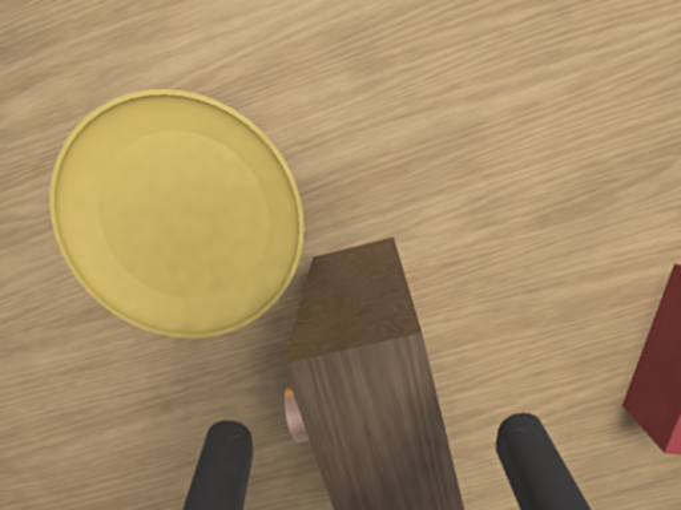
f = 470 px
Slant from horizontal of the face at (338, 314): 90 degrees
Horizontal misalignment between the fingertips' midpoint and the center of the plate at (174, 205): 11 cm
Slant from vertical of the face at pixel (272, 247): 74 degrees
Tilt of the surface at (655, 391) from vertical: 0 degrees
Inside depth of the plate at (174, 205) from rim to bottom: 1 cm
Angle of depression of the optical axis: 72 degrees
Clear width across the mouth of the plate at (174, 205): 14 cm
